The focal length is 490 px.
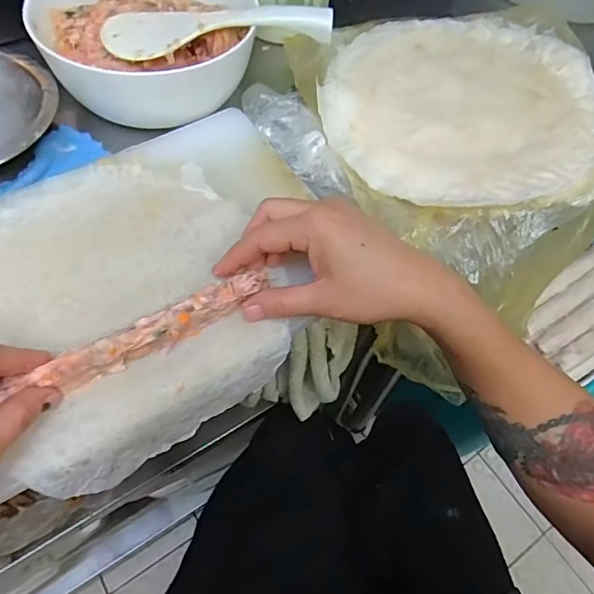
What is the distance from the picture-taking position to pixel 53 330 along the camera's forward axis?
0.311 meters

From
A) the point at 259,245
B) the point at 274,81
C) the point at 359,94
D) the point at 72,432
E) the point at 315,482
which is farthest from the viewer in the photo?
the point at 315,482

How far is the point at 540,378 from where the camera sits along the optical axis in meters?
0.315

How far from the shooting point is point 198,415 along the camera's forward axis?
1.072 feet

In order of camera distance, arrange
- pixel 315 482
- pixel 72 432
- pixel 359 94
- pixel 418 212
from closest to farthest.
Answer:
pixel 72 432 → pixel 418 212 → pixel 359 94 → pixel 315 482

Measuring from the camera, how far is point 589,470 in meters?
0.313

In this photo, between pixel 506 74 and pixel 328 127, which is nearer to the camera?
pixel 328 127

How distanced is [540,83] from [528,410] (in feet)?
1.031

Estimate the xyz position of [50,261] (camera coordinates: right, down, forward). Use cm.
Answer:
(-17.1, -2.5, 33.9)

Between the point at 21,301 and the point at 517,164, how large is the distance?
388mm

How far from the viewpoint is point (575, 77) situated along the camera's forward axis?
1.491 ft

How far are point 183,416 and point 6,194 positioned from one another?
21.9 cm

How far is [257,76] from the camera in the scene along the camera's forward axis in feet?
1.660

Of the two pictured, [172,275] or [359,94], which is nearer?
[172,275]

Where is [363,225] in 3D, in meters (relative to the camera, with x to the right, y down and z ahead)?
(0.040, -0.044, 0.301)

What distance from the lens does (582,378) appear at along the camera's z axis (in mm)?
615

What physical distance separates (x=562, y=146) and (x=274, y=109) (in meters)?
0.247

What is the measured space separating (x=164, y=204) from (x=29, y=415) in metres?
0.178

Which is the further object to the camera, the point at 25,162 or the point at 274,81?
the point at 274,81

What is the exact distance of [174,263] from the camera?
349mm

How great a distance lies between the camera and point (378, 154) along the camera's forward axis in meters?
0.405

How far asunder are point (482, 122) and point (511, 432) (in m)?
0.267

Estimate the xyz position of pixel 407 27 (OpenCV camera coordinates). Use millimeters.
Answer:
(112, -273, 495)
